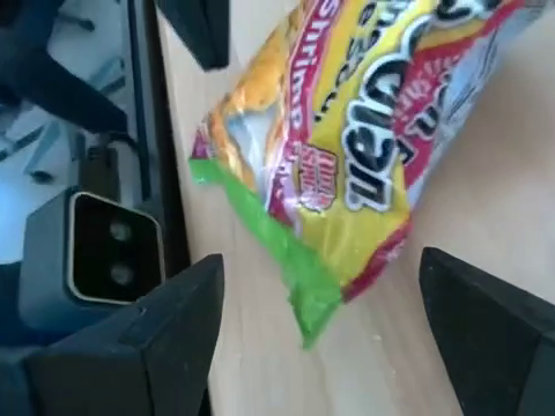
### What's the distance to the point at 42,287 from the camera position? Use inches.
4.8 inches

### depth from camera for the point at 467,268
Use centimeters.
8.7 centimeters

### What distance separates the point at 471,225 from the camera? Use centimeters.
12.6 centimeters

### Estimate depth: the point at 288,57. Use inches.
4.7 inches

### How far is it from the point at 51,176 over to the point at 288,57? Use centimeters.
166.8 centimeters

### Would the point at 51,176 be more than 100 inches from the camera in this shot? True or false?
False

